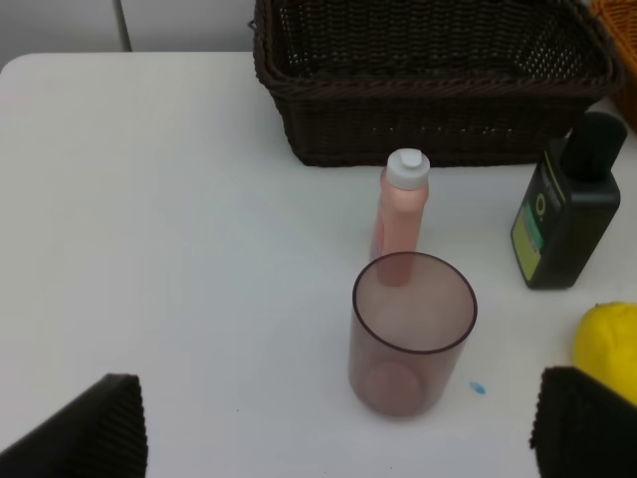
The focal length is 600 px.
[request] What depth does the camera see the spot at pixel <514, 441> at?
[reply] 39.8 cm
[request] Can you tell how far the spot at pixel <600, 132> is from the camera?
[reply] 37.3 cm
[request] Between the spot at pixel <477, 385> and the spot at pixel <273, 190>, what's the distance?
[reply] 24.4 cm
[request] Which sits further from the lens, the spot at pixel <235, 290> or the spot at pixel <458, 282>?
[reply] The spot at pixel <235, 290>
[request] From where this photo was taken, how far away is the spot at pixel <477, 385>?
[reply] 42.3 cm
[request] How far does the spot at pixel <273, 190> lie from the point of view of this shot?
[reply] 54.4 cm
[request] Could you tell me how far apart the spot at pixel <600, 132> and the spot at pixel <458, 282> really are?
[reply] 13.0 cm
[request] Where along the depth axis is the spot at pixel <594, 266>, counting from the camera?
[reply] 49.5 cm
